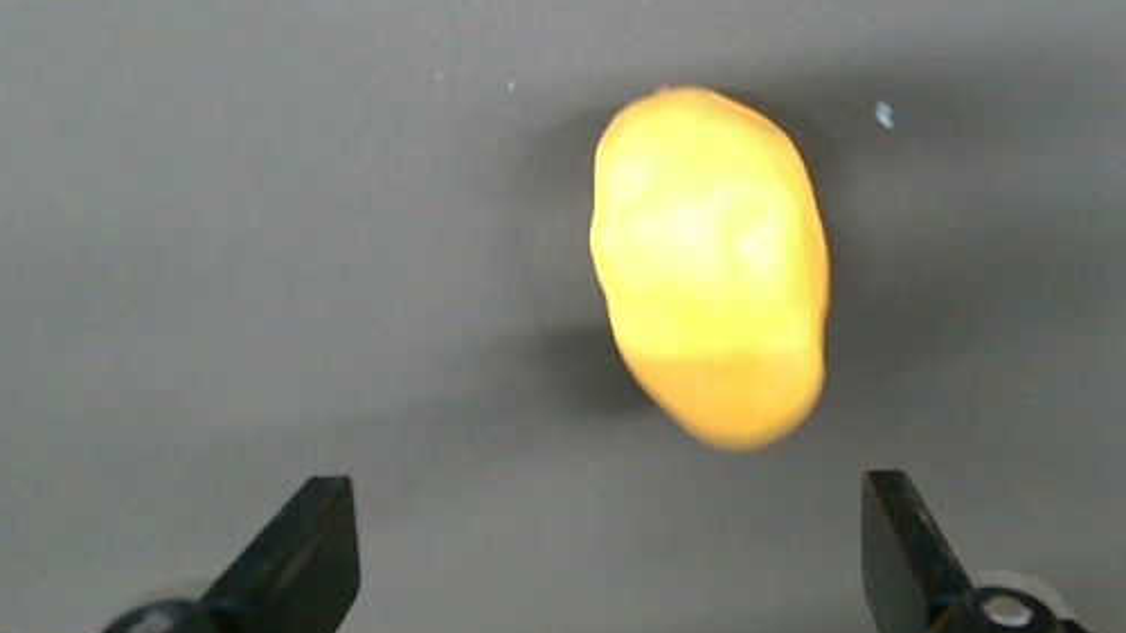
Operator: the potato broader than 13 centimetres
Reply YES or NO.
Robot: NO
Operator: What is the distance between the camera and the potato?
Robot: 20.2 centimetres
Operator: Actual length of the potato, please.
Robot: 8.9 centimetres
